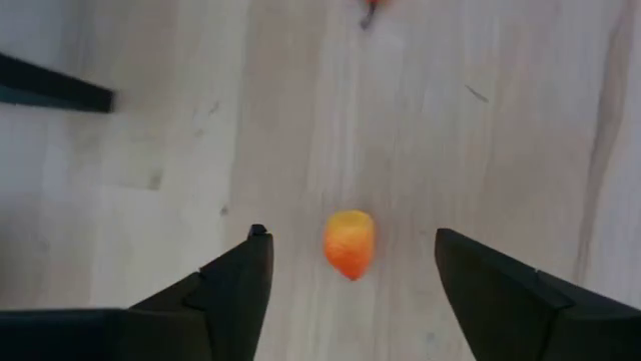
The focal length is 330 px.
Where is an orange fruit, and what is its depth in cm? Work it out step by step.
Position in the image: (351, 224)
Edge pixels: (349, 211), (349, 278)
Span in the image = 278 - 211 = 67 px
Physical span ~ 3.3 cm
Depth = focal length * physical span / span in the image = 330 * 3.3 / 67 = 16.3 cm
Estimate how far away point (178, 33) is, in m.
0.20
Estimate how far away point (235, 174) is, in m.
0.19
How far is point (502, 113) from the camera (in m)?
0.16
